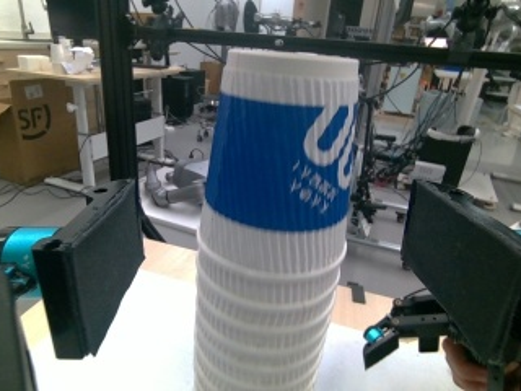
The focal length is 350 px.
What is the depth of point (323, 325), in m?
0.183
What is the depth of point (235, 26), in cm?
412.2
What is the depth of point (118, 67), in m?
1.209
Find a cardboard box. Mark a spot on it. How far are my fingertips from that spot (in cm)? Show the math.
Where the fingertips would meet: pixel (271, 218), depth ~ 11.4 cm
Cardboard box: pixel (31, 124), depth ~ 215.3 cm
Forward = object depth - fingertip depth = 215.3 - 11.4 = 203.9 cm
Right of the fingertips ~ -129.3 cm
Down from the fingertips ~ -43.9 cm
Total distance = sqrt(forward**2 + right**2 + down**2) = sqrt(203.9**2 + (-129.3)**2 + (-43.9)**2) = 245.4 cm
